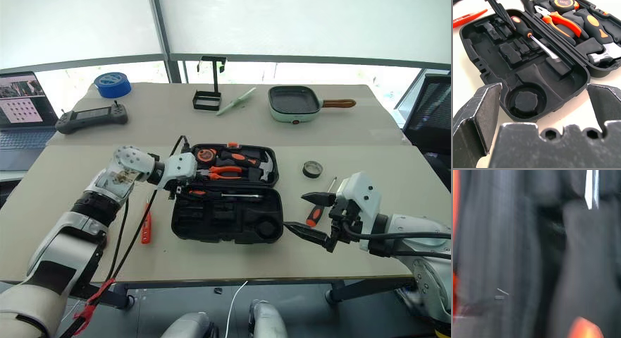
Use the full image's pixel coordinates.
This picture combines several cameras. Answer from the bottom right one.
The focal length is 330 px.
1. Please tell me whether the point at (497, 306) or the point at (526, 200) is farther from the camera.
the point at (526, 200)
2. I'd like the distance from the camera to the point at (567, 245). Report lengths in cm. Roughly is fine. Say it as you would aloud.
twelve centimetres
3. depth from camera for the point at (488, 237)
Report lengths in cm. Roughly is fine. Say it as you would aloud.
thirteen centimetres
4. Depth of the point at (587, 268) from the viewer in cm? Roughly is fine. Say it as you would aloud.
eleven centimetres
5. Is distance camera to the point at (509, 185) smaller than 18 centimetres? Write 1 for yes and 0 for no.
1
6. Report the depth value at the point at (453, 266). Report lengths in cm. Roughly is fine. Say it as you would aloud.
thirteen centimetres
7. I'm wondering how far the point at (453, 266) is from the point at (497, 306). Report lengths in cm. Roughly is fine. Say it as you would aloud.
three centimetres
